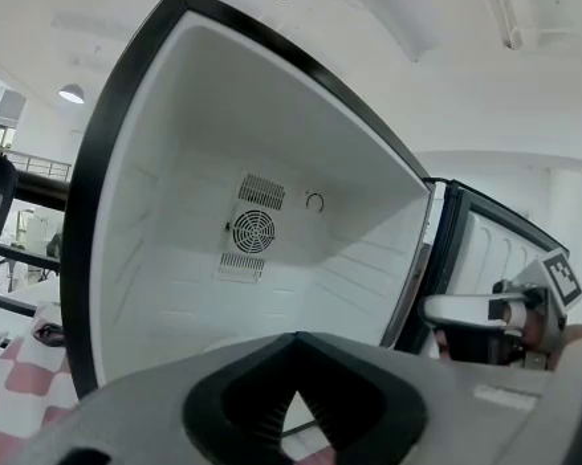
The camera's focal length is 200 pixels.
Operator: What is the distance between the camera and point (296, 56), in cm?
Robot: Estimated at 13.7cm.
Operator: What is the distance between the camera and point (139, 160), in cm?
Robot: Estimated at 12.9cm.
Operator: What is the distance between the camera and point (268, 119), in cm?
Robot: Estimated at 21.1cm.
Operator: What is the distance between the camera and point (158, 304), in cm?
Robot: Estimated at 30.7cm.
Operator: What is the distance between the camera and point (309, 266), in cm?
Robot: Estimated at 46.9cm.
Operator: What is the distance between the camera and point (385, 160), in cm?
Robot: Estimated at 24.3cm.
